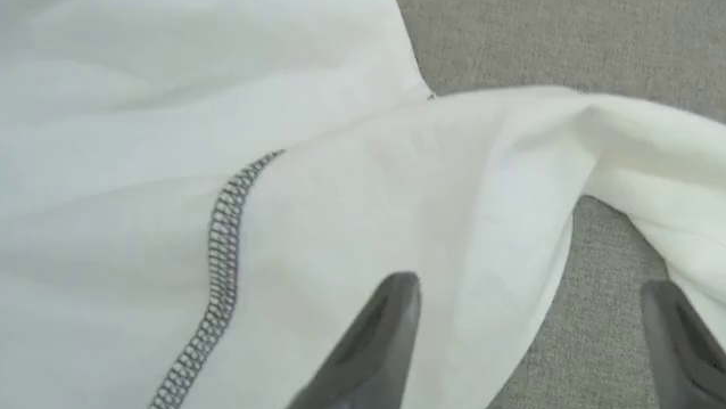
Of point (x=545, y=222) and the garment located at (x=8, y=115), which sits deeper in the scene? Answer in a sentence.
Answer:
My answer is the garment located at (x=8, y=115).
What distance is point (x=473, y=365) from the camera at? In centimetres, please. Answer in a sentence.
Answer:
The camera is 13.7 centimetres from point (x=473, y=365).
i need the depth for point (x=187, y=125)
In centimetres, please. Answer in a sentence.
Answer:
It's 18.7 centimetres away.
Looking at this photo, what's the depth of point (x=658, y=250)? In centimetres, please. Tell me briefly.
Answer:
Depth: 15.4 centimetres.
Find the depth of point (x=653, y=231). In centimetres, please. Tell me briefly.
Answer:
Close to 15.3 centimetres.
I'd like to know the distance between point (x=653, y=231) and the garment located at (x=8, y=115). In centimetres, please. Answer in a sentence.
Answer:
My estimate is 19.2 centimetres.
